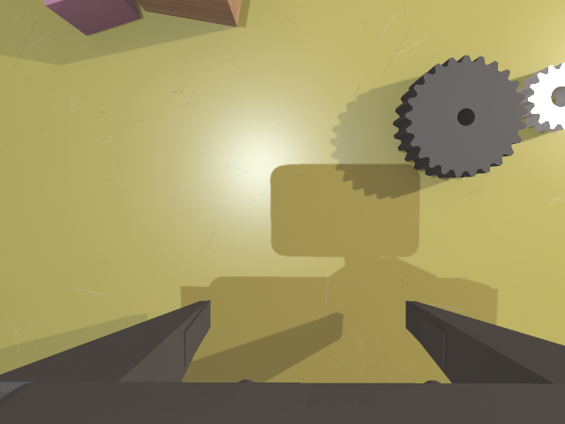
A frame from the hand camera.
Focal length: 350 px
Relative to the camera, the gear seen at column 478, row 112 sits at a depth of one hundred forty-one millimetres.
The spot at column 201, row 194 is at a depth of one hundred sixty-six millimetres.
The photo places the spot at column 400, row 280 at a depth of one hundred sixty-six millimetres.
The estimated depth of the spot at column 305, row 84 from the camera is one hundred sixty millimetres.
